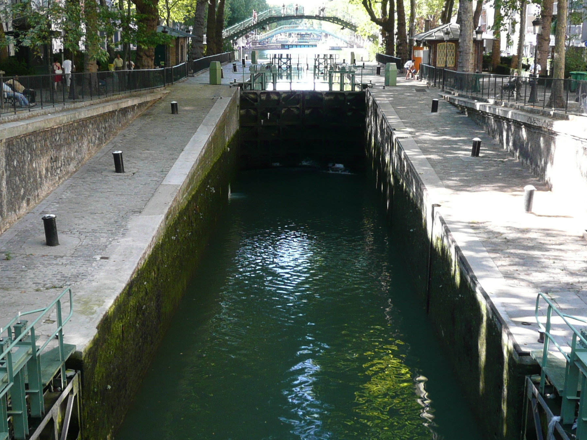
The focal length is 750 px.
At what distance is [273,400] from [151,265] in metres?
3.48

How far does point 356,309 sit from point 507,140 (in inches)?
376

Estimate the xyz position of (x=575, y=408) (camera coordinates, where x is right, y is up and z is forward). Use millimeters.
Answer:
(2943, -1970, 7913)

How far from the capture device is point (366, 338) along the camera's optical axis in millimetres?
14370

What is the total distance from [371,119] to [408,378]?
20239 mm

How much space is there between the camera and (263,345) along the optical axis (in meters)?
13.9

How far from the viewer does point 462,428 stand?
1097 centimetres

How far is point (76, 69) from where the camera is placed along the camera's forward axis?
104 feet

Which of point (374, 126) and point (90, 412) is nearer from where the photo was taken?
point (90, 412)

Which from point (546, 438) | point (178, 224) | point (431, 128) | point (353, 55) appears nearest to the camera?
point (546, 438)

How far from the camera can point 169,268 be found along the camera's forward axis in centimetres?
1525

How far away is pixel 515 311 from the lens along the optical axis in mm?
10383

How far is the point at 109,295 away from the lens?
1080 centimetres

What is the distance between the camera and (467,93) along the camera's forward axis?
28.5 meters

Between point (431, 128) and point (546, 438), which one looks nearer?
point (546, 438)

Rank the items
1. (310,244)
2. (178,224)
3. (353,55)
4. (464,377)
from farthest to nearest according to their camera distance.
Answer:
(353,55) → (310,244) → (178,224) → (464,377)

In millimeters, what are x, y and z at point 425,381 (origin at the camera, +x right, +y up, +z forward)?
(2198, -2685, 12564)

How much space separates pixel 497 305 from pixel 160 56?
38824mm

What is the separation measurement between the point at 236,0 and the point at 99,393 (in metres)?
73.5

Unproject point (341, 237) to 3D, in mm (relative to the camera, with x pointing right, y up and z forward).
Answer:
(1404, -517, 22261)

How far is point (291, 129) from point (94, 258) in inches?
900

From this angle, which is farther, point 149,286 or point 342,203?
point 342,203

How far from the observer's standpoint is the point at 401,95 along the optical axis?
33.7 m
